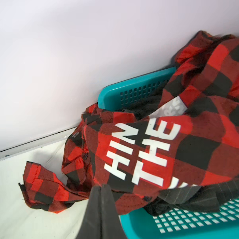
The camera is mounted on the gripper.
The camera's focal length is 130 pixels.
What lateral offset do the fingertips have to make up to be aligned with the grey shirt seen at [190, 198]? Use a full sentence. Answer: The side offset from the fingertips to the grey shirt seen at [190, 198] works out to 141 mm to the right.
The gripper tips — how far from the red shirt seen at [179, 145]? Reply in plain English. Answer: Straight-line range from the fingertips to the red shirt seen at [179, 145]: 123 mm.
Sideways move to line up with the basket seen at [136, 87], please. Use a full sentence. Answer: The lateral offset of the basket seen at [136, 87] from the gripper fingertips is 82 mm to the right.
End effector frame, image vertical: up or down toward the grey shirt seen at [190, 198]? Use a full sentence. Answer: For pointing at the grey shirt seen at [190, 198], the required shift in the wrist image is down.
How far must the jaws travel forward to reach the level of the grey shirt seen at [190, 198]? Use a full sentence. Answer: Ignoring sideways offset, the grey shirt seen at [190, 198] is ahead of the fingertips along the gripper's pointing direction by 68 mm.
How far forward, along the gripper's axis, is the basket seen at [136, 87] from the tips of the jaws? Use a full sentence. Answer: The fingertips would draw level with the basket seen at [136, 87] after a forward move of 223 mm.
